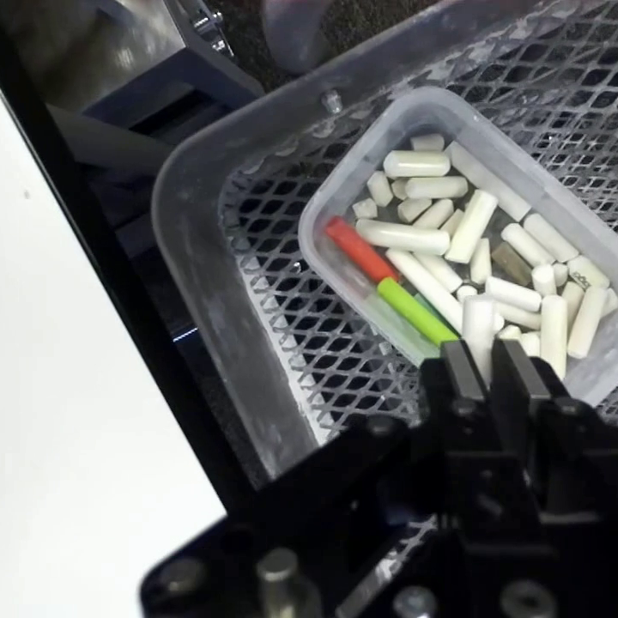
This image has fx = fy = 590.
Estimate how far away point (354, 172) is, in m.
0.256
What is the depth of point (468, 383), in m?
0.137
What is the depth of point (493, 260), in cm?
27.3
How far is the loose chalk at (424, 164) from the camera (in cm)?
26.4
